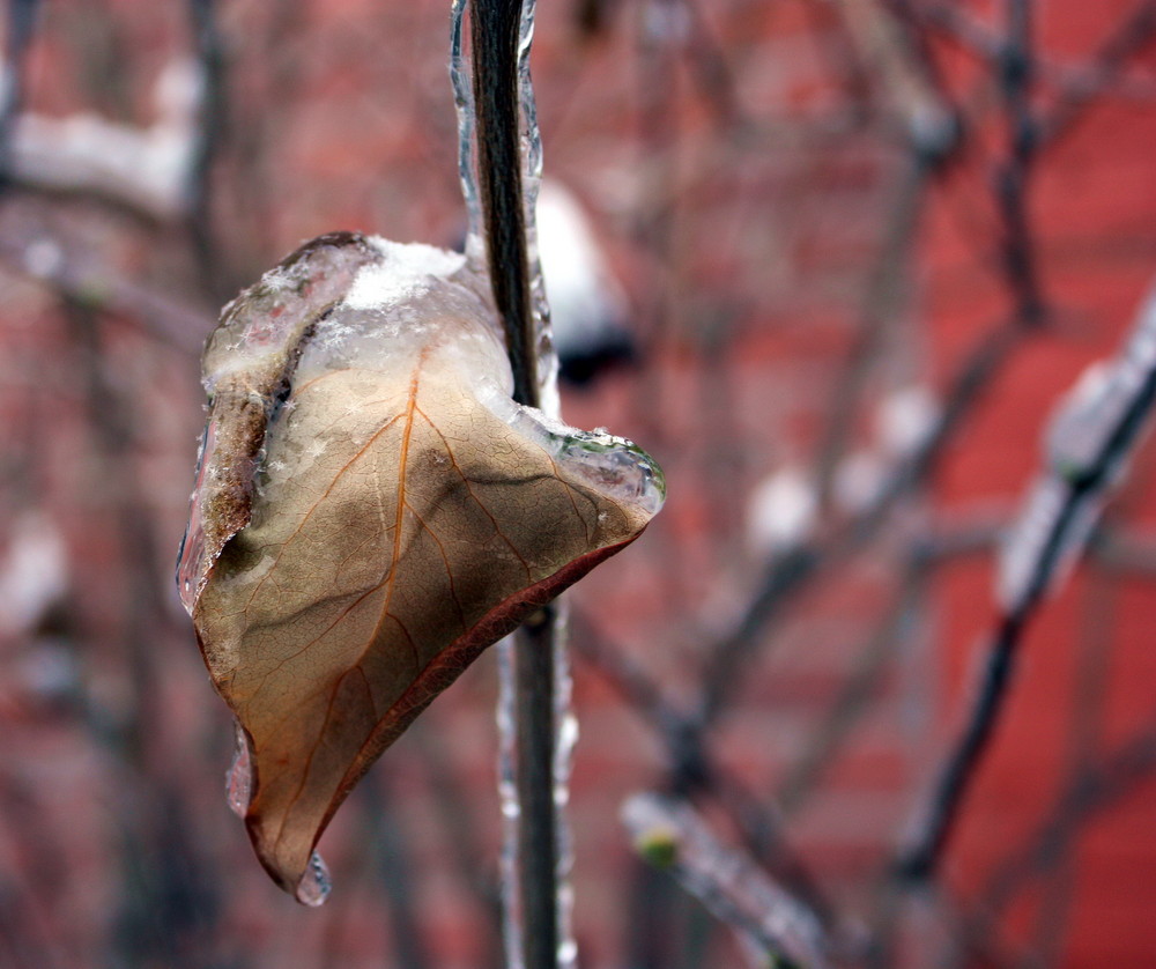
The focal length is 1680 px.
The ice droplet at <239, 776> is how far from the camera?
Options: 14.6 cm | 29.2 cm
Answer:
14.6 cm
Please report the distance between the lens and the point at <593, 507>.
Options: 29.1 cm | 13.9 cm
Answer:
13.9 cm
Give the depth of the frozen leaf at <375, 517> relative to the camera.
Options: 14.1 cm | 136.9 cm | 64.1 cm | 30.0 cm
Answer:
14.1 cm
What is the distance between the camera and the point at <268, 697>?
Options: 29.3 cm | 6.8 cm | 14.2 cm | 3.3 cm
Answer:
14.2 cm
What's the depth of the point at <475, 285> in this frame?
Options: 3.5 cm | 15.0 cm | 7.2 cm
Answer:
15.0 cm
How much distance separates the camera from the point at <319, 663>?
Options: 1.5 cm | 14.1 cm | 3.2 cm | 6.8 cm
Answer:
14.1 cm
